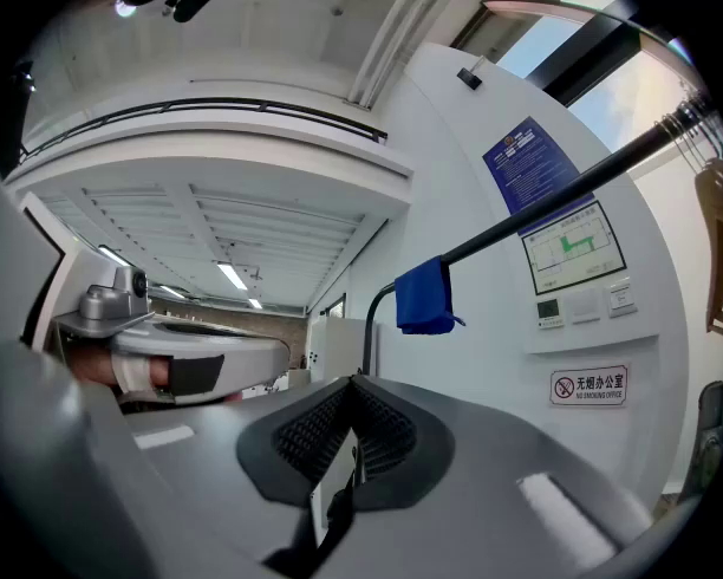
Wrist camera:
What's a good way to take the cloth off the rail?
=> Pinch it and lift it upward.
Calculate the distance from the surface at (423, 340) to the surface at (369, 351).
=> approx. 20.0 inches
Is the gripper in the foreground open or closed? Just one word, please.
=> Closed
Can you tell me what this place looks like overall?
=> It's a bright indoor space with white walls, a balcony with a dark railing and strip lights under it. A black rail with a blue cloth hanging on it stands near a wall with a blue poster, a floor plan and a no-smoking sign. A grey gripper fills the foreground, and another grey device with a hand in it is on the left.
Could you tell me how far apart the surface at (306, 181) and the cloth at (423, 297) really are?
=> approx. 44.8 inches
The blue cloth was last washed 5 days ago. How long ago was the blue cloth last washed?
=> It was last washed 5 days ago.
